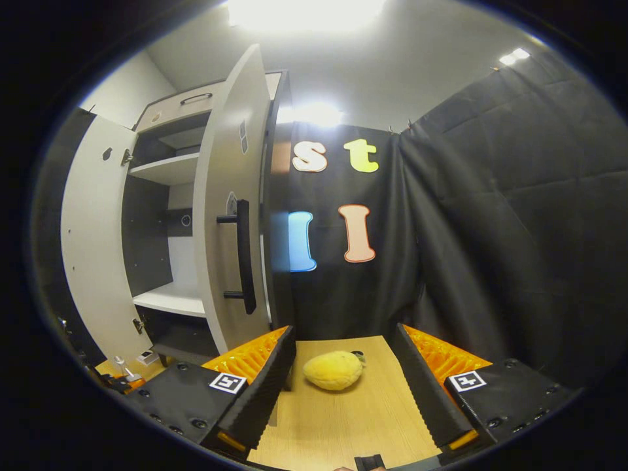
whats closer to the camera the black cloth wall at (513, 229) or the spot at pixel (395, 286)
Answer: the black cloth wall at (513, 229)
What is the distance between the camera and the yellow plush toy at (333, 369), in centimeters?
Answer: 52.2 cm
How far does the spot at pixel (386, 207) lie from the point of view of this shot, in centimeters?
Answer: 110.1 cm
How much farther from the viewer is the spot at pixel (327, 226) than the spot at pixel (229, 276), in centimeters?
Answer: 75.8 cm
The spot at pixel (333, 237) vs the spot at pixel (485, 341): is the first one nearer the camera?
Answer: nope
Estimate depth: the spot at pixel (427, 105). (Unit: centimeters)
Answer: 170.5 cm
How far is the spot at pixel (485, 341) located from the yellow plush toy at (333, 369), in centimeters?
Answer: 57.4 cm
